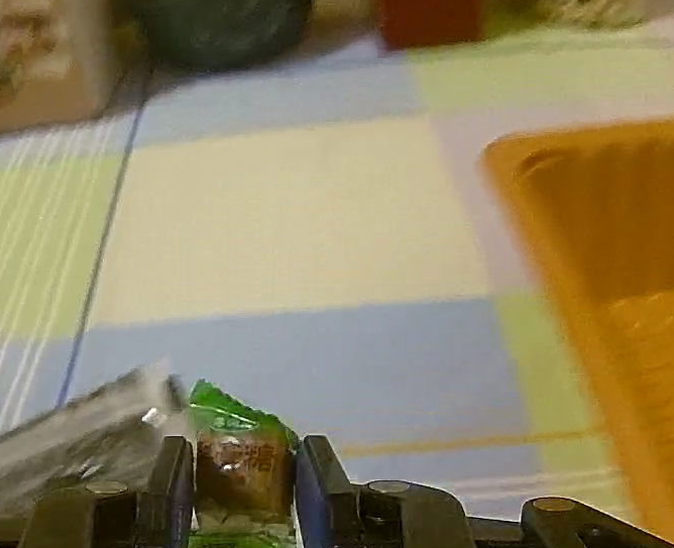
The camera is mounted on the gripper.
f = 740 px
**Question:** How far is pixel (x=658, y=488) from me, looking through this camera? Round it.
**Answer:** 15 centimeters.

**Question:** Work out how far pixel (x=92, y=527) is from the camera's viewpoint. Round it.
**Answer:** Roughly 8 centimeters.

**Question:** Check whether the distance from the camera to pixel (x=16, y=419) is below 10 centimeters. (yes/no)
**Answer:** no

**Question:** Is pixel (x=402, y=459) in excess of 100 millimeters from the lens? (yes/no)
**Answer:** yes

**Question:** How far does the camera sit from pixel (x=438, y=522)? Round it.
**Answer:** Close to 9 centimeters.

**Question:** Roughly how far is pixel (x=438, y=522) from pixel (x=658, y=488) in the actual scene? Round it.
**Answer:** My estimate is 9 centimeters.

